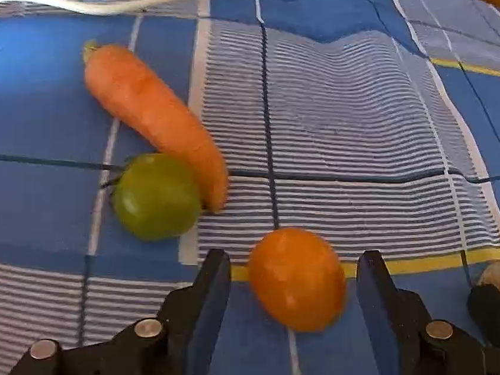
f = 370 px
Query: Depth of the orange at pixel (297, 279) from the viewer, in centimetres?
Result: 11.7 cm
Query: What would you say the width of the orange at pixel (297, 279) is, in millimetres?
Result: 32 mm
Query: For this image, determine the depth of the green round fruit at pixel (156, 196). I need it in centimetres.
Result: 12.3 cm
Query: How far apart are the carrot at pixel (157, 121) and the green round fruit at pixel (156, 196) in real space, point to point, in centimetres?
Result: 4.0 cm
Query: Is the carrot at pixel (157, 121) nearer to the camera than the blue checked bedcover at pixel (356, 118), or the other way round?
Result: The carrot
